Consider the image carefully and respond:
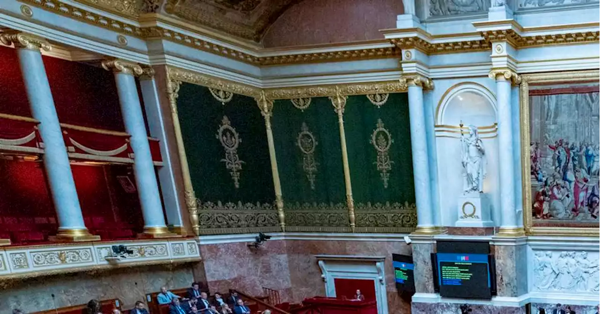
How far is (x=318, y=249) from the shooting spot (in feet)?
57.8

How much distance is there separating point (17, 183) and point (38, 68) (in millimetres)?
2520

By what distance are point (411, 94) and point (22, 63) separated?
28.5 feet

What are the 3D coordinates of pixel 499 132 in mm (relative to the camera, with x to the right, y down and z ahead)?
(4633, -572, 15594)

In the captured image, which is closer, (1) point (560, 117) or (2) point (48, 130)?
(2) point (48, 130)

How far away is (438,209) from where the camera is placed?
16625 millimetres

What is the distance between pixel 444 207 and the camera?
1664 centimetres

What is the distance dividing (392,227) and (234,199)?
4.06 m

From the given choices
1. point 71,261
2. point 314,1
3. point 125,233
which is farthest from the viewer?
point 314,1

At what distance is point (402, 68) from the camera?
16203 mm

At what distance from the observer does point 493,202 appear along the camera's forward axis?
53.2ft

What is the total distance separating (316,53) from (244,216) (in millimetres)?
4441

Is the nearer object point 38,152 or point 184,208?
point 38,152

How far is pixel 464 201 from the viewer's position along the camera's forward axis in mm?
15984

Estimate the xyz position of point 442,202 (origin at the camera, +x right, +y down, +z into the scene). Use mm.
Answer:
(3545, 1135, 16672)

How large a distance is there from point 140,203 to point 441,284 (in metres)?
7.24

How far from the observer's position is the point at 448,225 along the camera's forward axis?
16.6 m

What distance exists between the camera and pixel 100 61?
551 inches

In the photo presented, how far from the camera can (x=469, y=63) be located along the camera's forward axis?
635 inches

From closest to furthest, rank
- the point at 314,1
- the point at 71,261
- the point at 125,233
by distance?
the point at 71,261 → the point at 125,233 → the point at 314,1

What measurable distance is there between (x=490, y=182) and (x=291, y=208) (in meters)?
5.10

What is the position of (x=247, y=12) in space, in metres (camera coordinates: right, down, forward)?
(-1.33, -3.64, 16.89)
